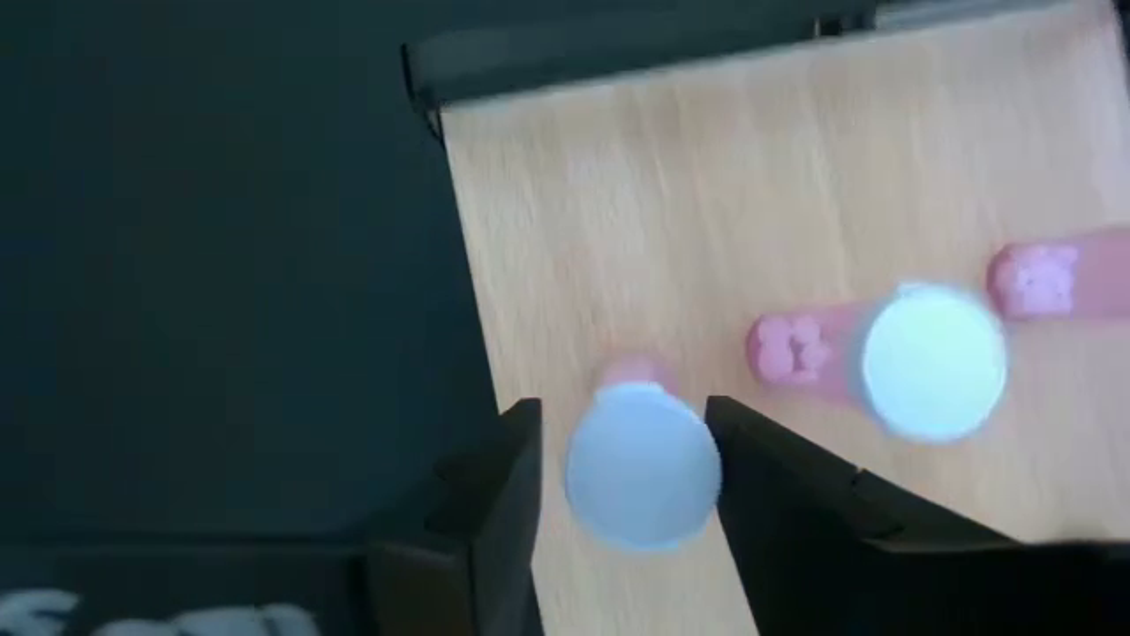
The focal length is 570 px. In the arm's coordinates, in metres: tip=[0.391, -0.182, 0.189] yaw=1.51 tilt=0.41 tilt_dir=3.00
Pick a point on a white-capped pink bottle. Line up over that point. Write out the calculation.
White-capped pink bottle: at (645, 463)
Spot straight below the gripper: (622, 418)
Gap right in the image ≈ 0.001 m
Gap up in the image ≈ -0.004 m
Image right, in the arm's axes = (cos(yaw), sin(yaw)) = (cos(1.51), sin(1.51)) = (0.061, 0.998)
Image up, in the arm's axes = (-sin(yaw), cos(yaw)) = (-0.998, 0.061)
Move = gap right · image right + gap up · image up = 0.001 · (0.061, 0.998) + (-0.004) · (-0.998, 0.061) = (0.004, 0.001) m
New position = tip + move = (0.391, -0.182) + (0.004, 0.001) = (0.395, -0.181) m
Distance to move = √(0.004² + 0.001²) = 0.004 m
Already lined up (within 0.02 m)? 0.004 < 0.02, so yes
